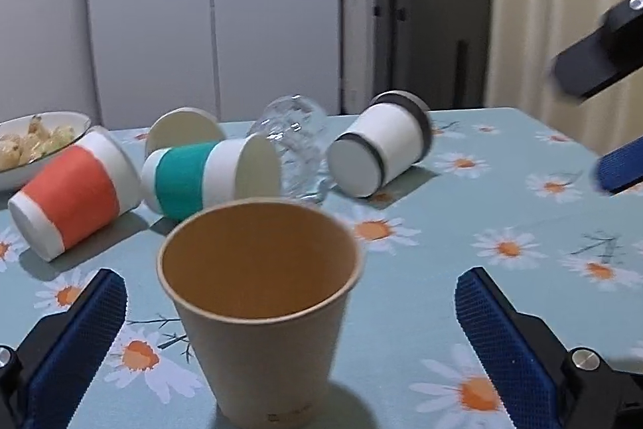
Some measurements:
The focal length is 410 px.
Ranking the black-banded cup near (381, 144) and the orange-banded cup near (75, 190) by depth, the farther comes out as the black-banded cup.
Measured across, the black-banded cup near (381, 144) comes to 6.3 cm.
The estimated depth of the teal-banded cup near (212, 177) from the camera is 26.6 cm.
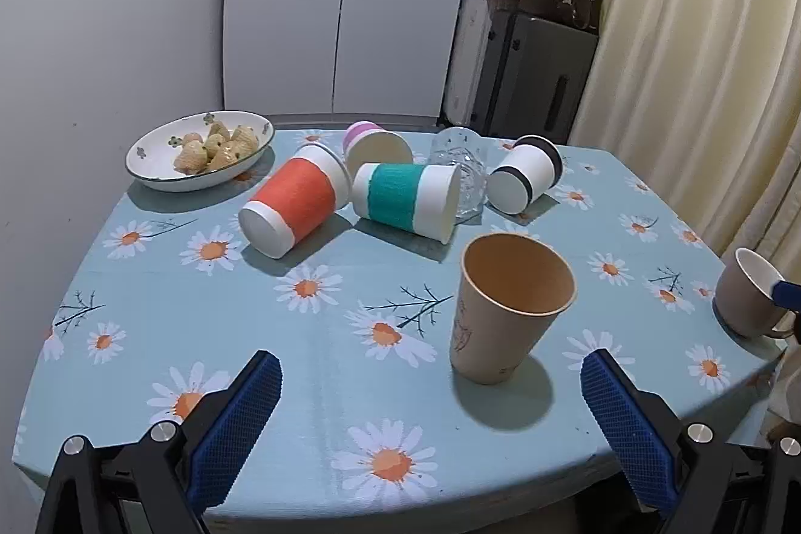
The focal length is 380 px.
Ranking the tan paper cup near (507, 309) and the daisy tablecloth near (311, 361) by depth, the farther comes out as the daisy tablecloth.
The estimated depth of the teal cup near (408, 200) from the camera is 32.7 cm.
